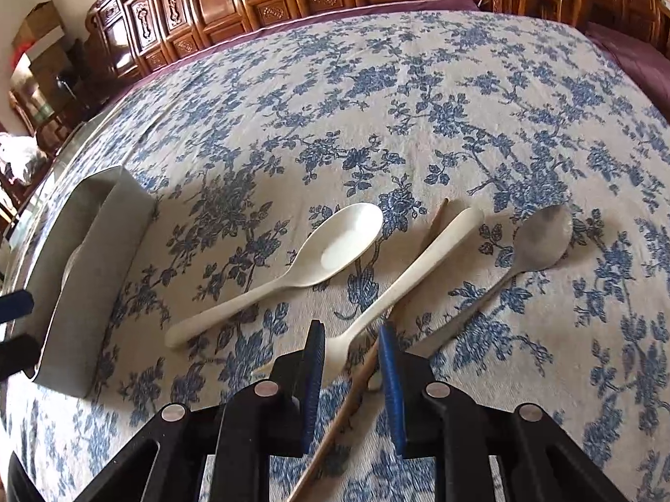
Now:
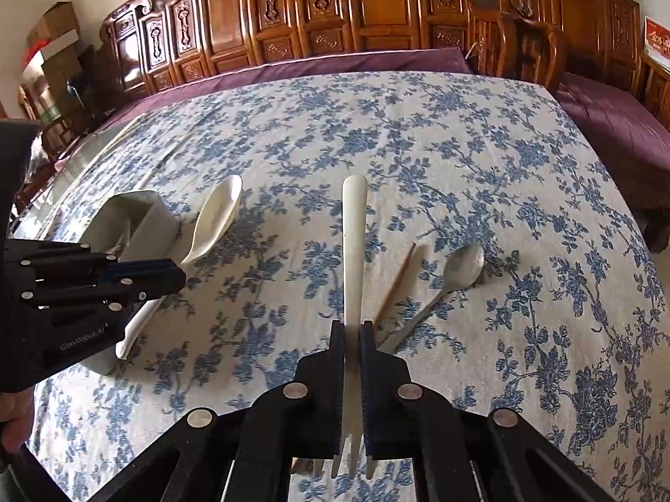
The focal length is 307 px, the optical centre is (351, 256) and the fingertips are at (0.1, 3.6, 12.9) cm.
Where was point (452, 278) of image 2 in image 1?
[531, 252]
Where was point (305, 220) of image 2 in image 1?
[309, 178]
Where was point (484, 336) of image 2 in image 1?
[574, 335]
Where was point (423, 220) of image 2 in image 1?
[473, 169]
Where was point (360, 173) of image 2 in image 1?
[379, 115]
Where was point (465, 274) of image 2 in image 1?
[550, 246]
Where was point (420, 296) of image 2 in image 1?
[484, 279]
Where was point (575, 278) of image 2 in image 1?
[664, 246]
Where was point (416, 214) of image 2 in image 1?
[461, 162]
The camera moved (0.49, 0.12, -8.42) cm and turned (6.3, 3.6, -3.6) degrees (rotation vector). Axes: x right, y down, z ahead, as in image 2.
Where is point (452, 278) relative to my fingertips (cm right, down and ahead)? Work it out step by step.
Same point in image 1: (531, 252)
Lens distortion: too large to triangulate
Estimated depth ≈ 23.7 cm
Right of the camera ≈ 8.1 cm
Down from the camera ≈ 1.8 cm
From the fingertips = (right, down, depth) − fingertips = (8.1, 1.8, 23.7) − (0.1, 3.6, 12.9) = (8.0, -1.8, 10.8) cm
Between the fingers? no
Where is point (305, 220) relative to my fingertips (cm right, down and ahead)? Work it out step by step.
Same point in image 1: (309, 178)
Lens distortion: small
Corrected for the turn = (309, 178) rotated by (-6.3, -3.6, 3.6) degrees = (294, 209)
Shift in x = 294 − 305 = -11 px
Pixels from centre = 294 − 351 = -57 px
Depth = (focal length × move right − pixels from centre × move ahead) / shift = (307 × 0.49 − (-57) × (-8.42)) / (-11) = (150.43 − 479.94) / (-11) = -329.51 / (-11) = 30.0 cm
Right of the camera = (x − centre x) × depth / focal length = (305 − 351) × 30.0 / 307 = -4.5 cm
Down from the camera = (y − centre y) × depth / focal length = (220 − 256) × 30.0 / 307 = -3.5 cm
From the fingertips = (right, down, depth) − fingertips = (-4.5, -3.5, 30.0) − (0.1, 3.6, 12.9) = (-4.6, -7.1, 17.1) cm
Between the fingers? no
